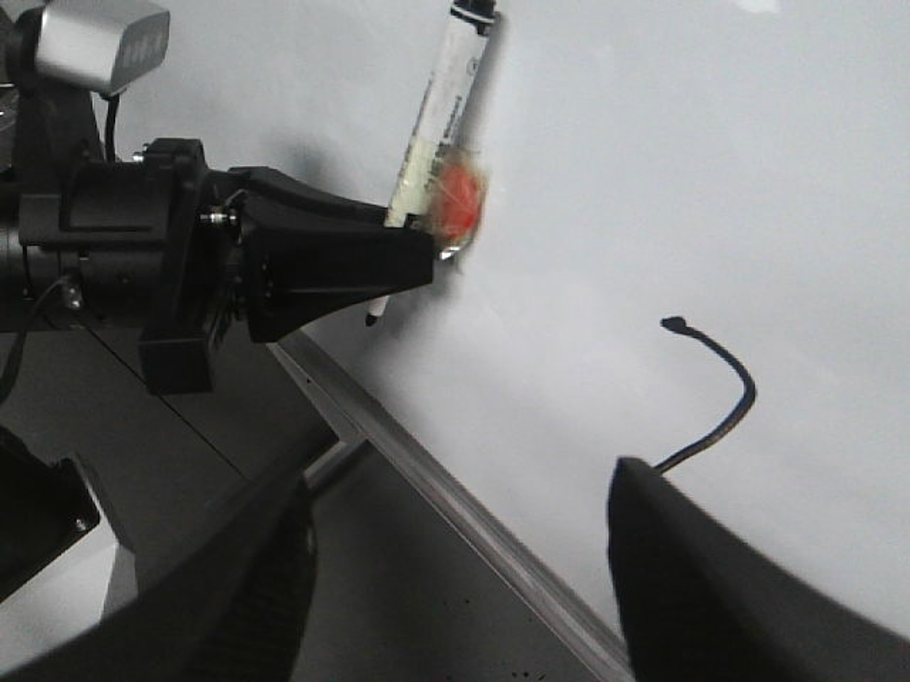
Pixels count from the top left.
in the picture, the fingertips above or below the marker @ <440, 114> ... below
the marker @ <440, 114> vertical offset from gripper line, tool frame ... up: 2.1 inches
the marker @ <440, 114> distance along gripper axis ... 6.5 inches
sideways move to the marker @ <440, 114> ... left: 0.2 inches
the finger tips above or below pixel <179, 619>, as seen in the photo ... above
